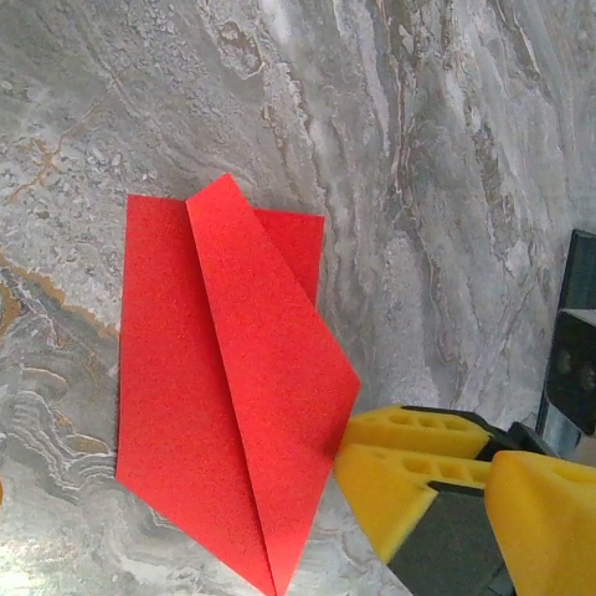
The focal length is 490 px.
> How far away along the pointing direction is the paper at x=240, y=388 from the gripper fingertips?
89 mm
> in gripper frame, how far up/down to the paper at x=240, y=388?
down by 42 mm
